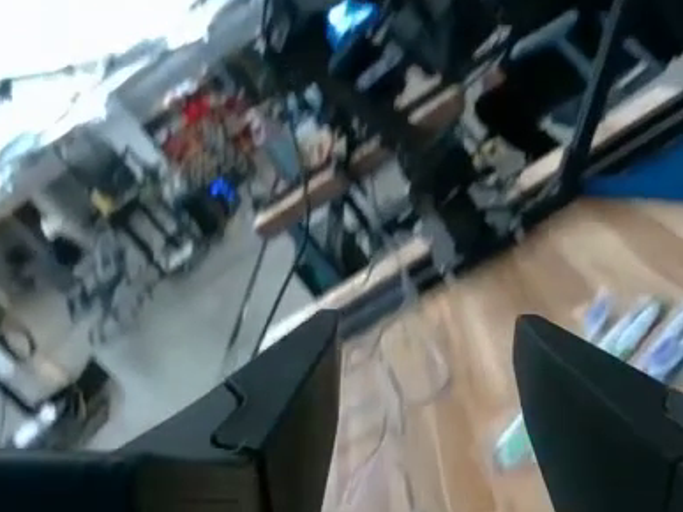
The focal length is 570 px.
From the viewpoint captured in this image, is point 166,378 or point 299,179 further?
point 166,378

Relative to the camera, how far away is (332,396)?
91 mm

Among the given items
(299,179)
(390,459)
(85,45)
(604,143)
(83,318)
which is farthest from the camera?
(83,318)

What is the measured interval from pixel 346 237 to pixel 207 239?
357.4 centimetres

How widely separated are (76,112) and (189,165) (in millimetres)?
1022

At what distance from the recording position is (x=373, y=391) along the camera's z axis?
682 millimetres

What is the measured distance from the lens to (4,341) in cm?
487.9

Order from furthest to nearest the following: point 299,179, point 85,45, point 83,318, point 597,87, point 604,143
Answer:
point 83,318 > point 85,45 > point 299,179 > point 604,143 > point 597,87

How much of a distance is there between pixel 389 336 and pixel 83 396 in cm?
443.4

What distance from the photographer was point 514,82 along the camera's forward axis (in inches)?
90.43

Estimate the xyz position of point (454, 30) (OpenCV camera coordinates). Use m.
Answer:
(0.084, -0.168, 0.417)

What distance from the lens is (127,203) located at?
5.423 meters

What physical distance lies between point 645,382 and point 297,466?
4.7 cm

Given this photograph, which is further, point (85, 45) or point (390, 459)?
point (85, 45)

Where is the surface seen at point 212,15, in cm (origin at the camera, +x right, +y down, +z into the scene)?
(-112.2, -211.6, 506.0)

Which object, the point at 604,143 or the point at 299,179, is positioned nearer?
the point at 604,143

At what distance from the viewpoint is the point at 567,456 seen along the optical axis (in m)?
0.082

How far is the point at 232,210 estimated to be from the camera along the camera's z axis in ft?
18.362

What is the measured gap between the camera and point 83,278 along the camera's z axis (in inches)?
215.59

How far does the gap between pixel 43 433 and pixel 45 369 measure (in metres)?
0.802

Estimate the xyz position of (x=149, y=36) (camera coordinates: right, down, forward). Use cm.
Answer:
(-164.9, -189.7, 500.9)

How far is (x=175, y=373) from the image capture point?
4.181m

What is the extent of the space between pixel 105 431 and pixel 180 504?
447.9cm
